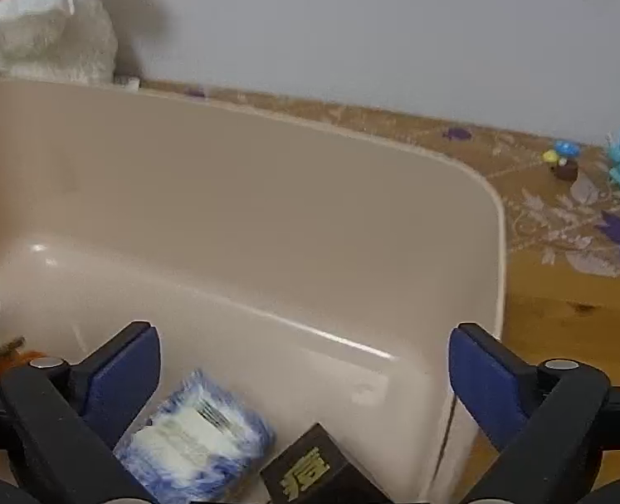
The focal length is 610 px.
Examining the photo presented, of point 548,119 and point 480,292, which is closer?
point 480,292

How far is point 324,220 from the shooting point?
0.303 metres

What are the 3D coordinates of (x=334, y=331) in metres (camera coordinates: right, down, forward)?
(0.013, 0.043, 0.334)

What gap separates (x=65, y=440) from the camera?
7.3 cm

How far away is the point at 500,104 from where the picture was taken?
0.547m

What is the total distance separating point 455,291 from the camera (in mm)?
271

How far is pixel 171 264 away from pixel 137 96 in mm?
102

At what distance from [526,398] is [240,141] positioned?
0.222 meters

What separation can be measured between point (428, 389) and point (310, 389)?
5.9 cm

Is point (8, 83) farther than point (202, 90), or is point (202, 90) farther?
point (202, 90)

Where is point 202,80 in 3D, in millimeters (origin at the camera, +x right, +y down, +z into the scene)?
(-109, -171, 602)

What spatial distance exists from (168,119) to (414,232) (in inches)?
5.29

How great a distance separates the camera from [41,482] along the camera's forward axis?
0.228 feet

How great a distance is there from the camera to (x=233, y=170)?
0.307 m

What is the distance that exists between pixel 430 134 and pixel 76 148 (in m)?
0.320

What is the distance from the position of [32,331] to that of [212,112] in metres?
0.164

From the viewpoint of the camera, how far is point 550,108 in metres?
0.538

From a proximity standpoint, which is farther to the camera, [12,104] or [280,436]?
[12,104]

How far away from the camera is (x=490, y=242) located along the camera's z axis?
0.741 ft

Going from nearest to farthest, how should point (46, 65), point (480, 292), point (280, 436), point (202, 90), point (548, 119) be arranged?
point (480, 292) < point (280, 436) < point (46, 65) < point (548, 119) < point (202, 90)

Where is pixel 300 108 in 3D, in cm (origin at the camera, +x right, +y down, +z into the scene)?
(-0.9, -13.4, 57.4)

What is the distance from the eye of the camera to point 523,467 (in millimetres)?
69

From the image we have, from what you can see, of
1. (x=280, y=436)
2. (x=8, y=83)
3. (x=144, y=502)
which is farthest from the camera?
(x=8, y=83)
